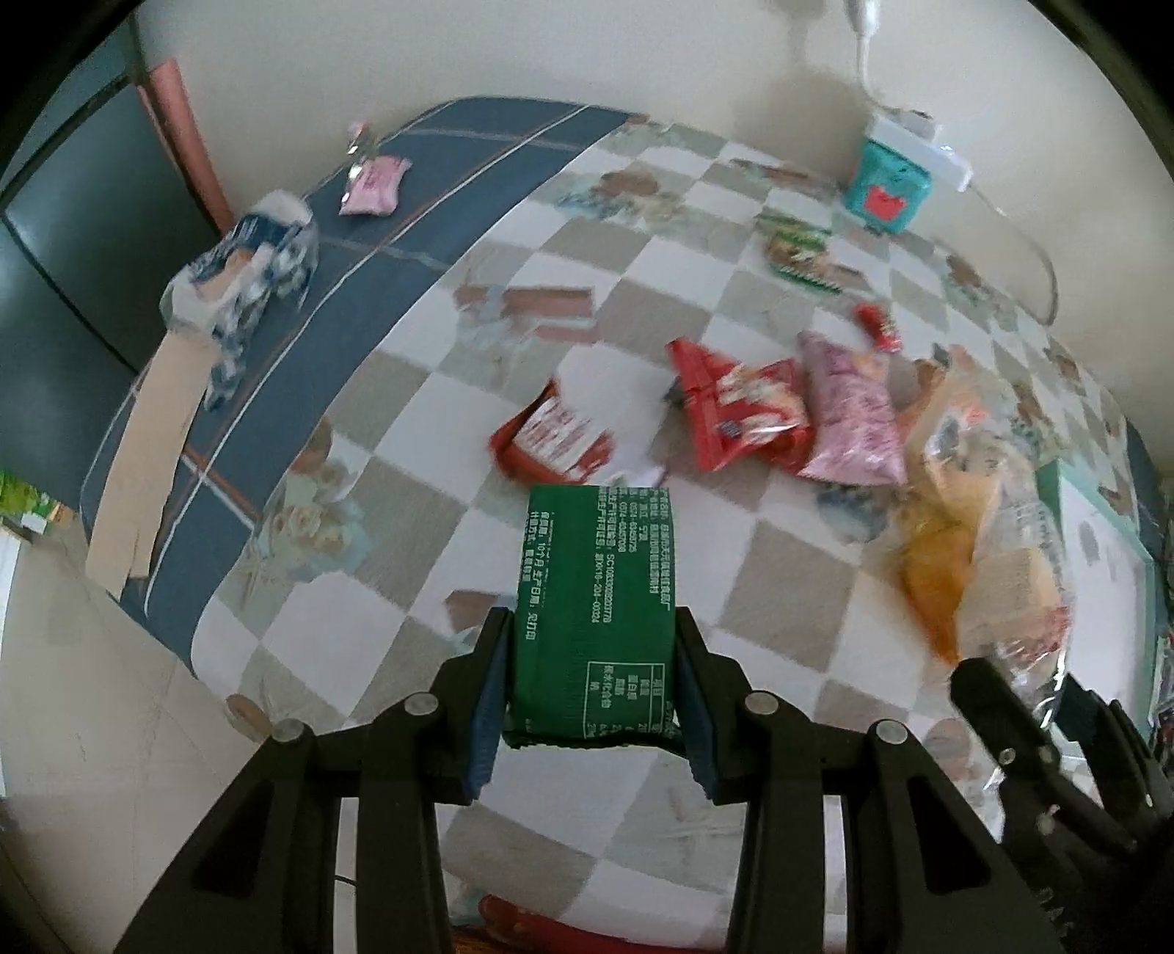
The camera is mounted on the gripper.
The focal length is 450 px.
**Horizontally in the photo, is the path from the small pink packet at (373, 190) to the green snack pack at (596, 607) to the right or to the left?
[A] right [B] left**
A

**Picture-wise, does getting the green snack pack to the small pink packet require moving it down or up?
[A] down [B] up**
B

**Camera-relative depth: does the green snack pack move closer or farther to get to the small pink packet?
[A] closer [B] farther**
B

**Does the green snack pack have a width below 5cm?
[A] No [B] Yes**
B

